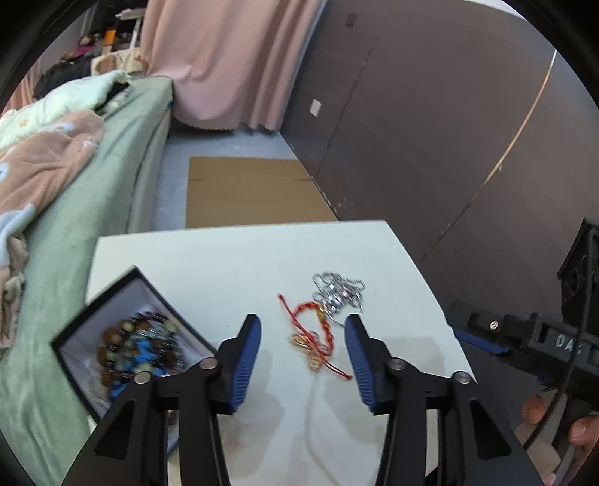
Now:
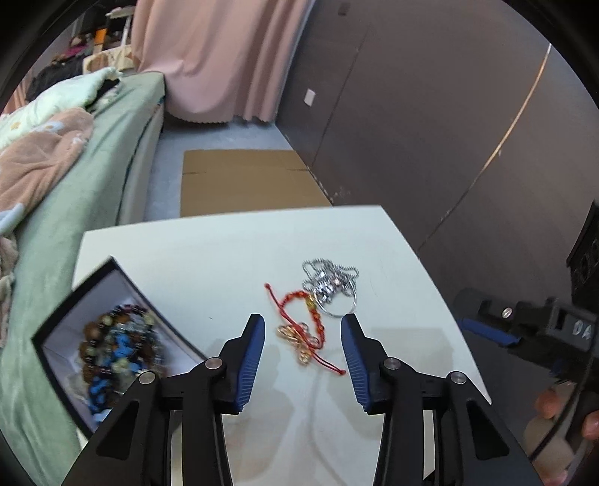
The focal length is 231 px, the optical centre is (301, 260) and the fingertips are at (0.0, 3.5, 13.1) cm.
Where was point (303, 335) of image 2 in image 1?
[315, 343]
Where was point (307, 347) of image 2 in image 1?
[318, 354]
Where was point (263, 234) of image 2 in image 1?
[275, 247]
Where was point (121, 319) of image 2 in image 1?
[142, 326]
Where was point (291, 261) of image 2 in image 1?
[301, 273]
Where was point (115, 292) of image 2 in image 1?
[136, 299]
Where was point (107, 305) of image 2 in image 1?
[127, 312]
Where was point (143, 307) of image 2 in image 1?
[165, 315]
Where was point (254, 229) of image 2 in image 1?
[266, 242]
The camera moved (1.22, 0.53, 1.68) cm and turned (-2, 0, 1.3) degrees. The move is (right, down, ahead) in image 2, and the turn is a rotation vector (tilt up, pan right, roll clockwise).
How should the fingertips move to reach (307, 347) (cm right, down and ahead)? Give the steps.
In image 1: (318, 354)
Lens distortion: small
With the camera's turn undone = (318, 354) rotated by (2, 0, -1.3) degrees = (320, 344)
Disparity in x = 320 - 307 = 13 px
Pixels from centre = 320 - 301 = 19 px
Depth = (focal length * move right - pixels from centre * move ahead) / disparity = (231 * 1.22 - 19 * 1.68) / 13 = (281.82 - 31.92) / 13 = 249.9 / 13 = 19.2 cm
Right of the camera: about 0.5 cm
Down from the camera: about 7.6 cm
Offset = (right, down, depth) - fingertips = (0.5, 7.6, 19.2) - (0.0, 3.5, 13.1) = (0.5, 4.1, 6.1) cm
Would the fingertips close on that exact spot? no
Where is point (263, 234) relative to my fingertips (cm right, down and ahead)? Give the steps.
In image 1: (275, 247)
Lens distortion: small
With the camera's turn undone = (275, 247) rotated by (2, 0, -1.3) degrees = (275, 239)
Disparity in x = 275 - 263 = 12 px
Pixels from centre = 275 - 301 = -26 px
Depth = (focal length * move right - pixels from centre * move ahead) / disparity = (231 * 1.22 - (-26) * 1.68) / 12 = (281.82 - (-43.68)) / 12 = 325.5 / 12 = 27.1 cm
Right of the camera = (x - centre x) * depth / focal length = (263 - 301) * 27.1 / 231 = -4.5 cm
Down from the camera = (y - centre y) * depth / focal length = (234 - 260) * 27.1 / 231 = -3.1 cm
Offset = (right, down, depth) - fingertips = (-4.5, -3.1, 27.1) - (0.0, 3.5, 13.1) = (-4.5, -6.6, 14.0) cm
Would the fingertips close on that exact spot? no
